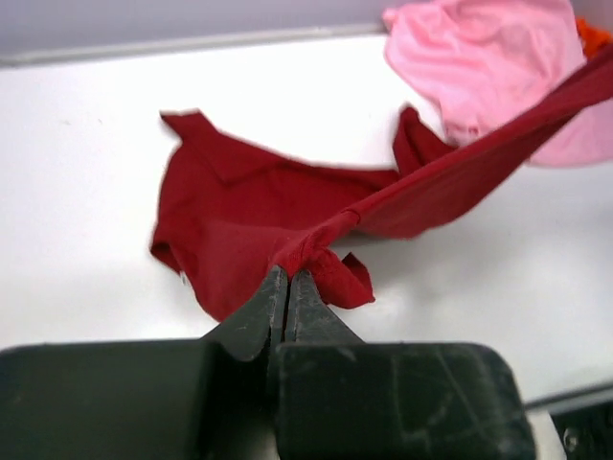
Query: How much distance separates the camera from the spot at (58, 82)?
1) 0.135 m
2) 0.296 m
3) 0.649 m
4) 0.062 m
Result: 3
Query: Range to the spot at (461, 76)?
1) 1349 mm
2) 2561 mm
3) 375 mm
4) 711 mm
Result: 4
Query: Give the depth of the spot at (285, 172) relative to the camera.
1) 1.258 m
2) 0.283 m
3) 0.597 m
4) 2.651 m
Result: 3
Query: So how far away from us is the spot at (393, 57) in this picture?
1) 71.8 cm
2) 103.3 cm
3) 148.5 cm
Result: 1
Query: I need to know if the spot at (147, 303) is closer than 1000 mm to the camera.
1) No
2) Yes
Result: 2
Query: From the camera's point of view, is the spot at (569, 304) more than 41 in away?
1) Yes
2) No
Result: 2
